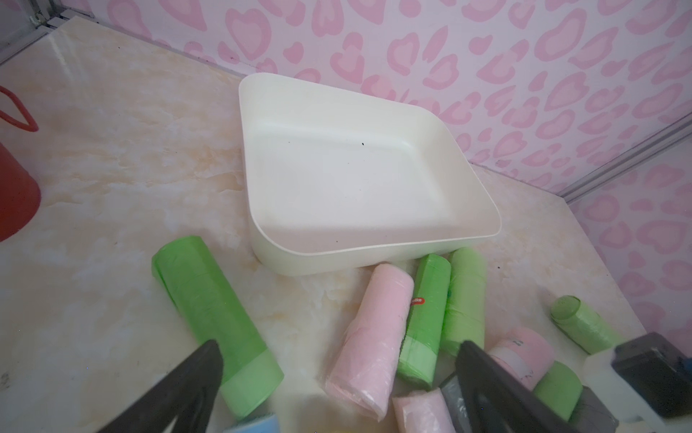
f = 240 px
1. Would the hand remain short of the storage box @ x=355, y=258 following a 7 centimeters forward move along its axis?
Yes.
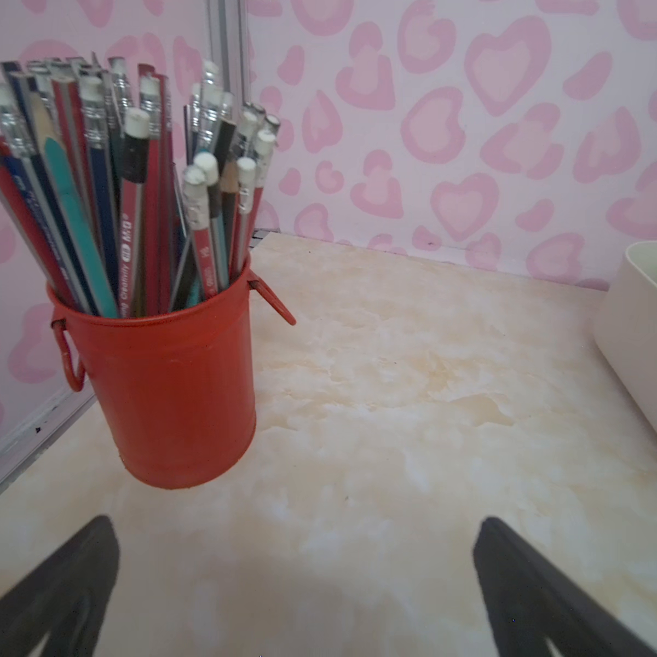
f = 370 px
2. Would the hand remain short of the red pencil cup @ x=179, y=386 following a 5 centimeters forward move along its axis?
Yes.
